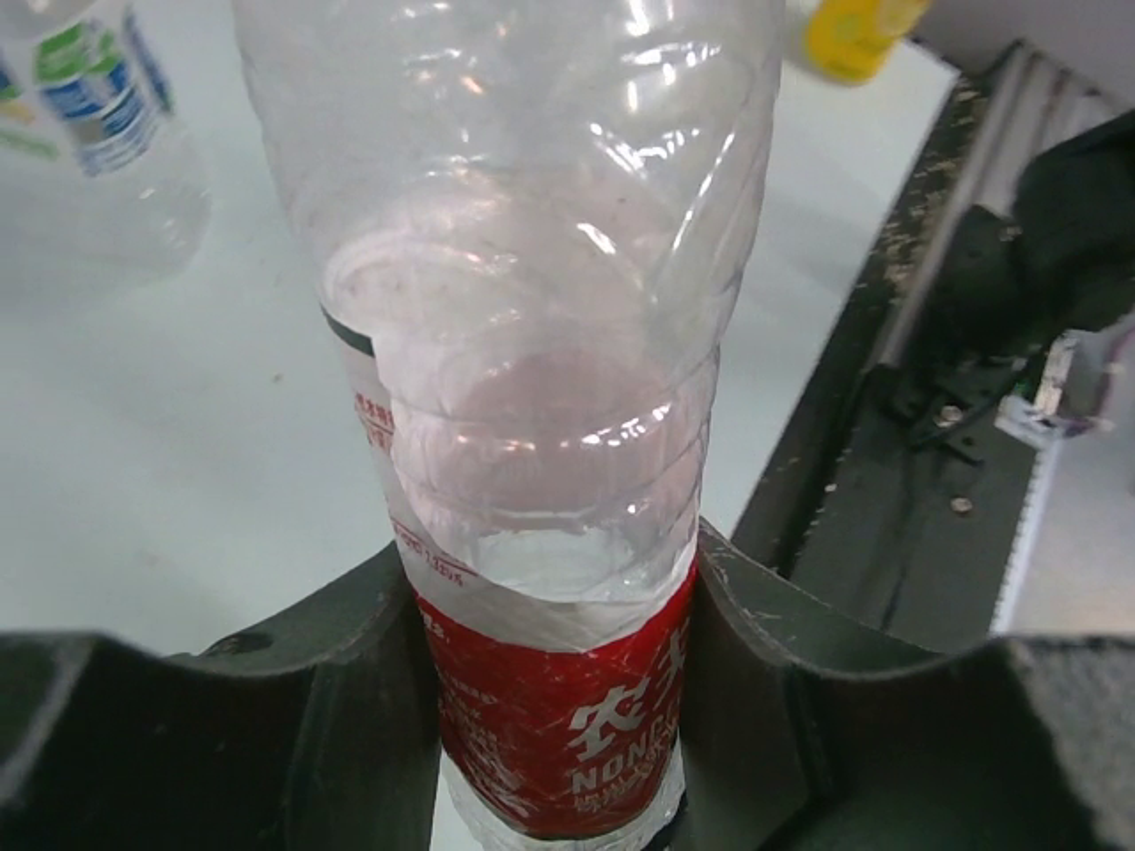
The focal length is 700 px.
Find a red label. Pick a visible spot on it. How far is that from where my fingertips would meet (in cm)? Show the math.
Where the fingertips would meet: pixel (565, 513), depth ≈ 14.9 cm
Red label: pixel (561, 736), depth ≈ 9.6 cm
Forward = object depth − fingertip depth = 9.6 − 14.9 = -5.3 cm
Right of the fingertips ≈ 0.0 cm
Down from the fingertips ≈ 2.5 cm
Distance = √(forward² + right² + down²) = √((-5.3)² + 0.0² + 2.5²) = 5.9 cm
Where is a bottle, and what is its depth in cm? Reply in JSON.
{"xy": [522, 181], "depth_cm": 6.8}
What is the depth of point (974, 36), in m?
0.607
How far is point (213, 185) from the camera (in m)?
0.390
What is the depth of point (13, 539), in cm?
30.9
